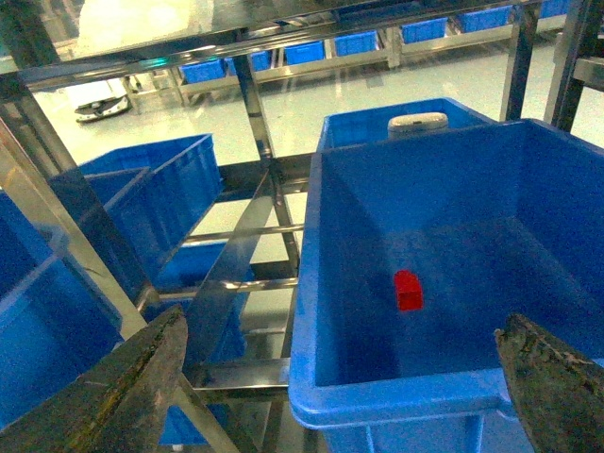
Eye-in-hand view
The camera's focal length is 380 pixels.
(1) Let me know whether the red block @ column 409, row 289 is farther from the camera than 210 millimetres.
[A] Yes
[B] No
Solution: A
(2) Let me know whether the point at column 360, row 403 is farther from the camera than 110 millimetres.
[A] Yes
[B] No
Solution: A
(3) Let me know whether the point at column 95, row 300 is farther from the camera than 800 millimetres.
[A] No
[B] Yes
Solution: A
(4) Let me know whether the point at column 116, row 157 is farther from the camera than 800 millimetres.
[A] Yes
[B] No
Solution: A
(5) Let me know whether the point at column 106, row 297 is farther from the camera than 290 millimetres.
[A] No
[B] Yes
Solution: B
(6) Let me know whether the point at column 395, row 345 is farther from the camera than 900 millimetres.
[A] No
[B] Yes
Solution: A
